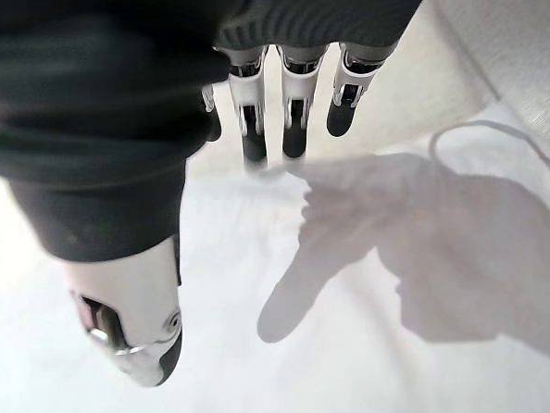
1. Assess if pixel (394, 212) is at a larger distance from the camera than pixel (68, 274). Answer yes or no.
yes
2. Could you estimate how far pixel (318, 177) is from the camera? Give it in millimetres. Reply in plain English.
The camera's distance to pixel (318, 177) comes out to 226mm.
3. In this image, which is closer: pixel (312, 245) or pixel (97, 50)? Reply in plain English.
When pixel (312, 245) and pixel (97, 50) are compared by distance to the camera, the closer is pixel (97, 50).
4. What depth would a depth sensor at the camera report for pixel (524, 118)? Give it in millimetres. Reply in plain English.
Pixel (524, 118) has a depth from the camera of 236mm.
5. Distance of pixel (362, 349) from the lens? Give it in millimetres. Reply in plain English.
From the lens, pixel (362, 349) is about 180mm away.
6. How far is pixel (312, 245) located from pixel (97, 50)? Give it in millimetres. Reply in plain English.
The straight-line distance between pixel (312, 245) and pixel (97, 50) is 180mm.
